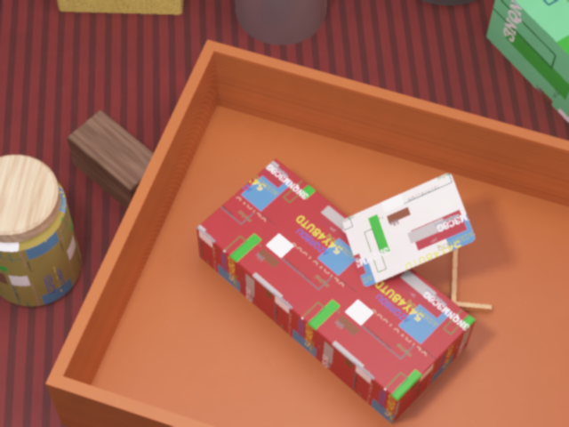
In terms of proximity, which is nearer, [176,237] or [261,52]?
[176,237]

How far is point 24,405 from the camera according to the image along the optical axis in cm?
88.8

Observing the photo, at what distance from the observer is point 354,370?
864mm

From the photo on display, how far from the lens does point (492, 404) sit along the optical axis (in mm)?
889

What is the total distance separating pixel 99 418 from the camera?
0.840 metres

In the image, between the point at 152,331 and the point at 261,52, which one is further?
the point at 261,52

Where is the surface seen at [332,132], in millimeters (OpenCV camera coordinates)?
(38, -64, 995)

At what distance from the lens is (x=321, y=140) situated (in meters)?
1.001

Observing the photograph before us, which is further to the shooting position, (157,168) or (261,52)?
(261,52)

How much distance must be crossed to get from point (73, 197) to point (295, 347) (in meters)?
0.215

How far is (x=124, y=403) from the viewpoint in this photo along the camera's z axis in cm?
81.0

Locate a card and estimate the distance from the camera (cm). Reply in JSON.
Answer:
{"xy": [408, 229], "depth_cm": 88.1}

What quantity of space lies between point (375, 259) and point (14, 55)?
1.211ft

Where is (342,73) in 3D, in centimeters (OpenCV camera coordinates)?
(4.8, -11.6, 103.9)

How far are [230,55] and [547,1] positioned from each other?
0.257 m

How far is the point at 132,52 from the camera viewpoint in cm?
104.7

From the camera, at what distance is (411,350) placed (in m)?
0.860

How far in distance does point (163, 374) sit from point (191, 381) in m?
0.021

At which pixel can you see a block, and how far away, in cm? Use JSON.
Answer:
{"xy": [109, 157], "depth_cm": 94.7}
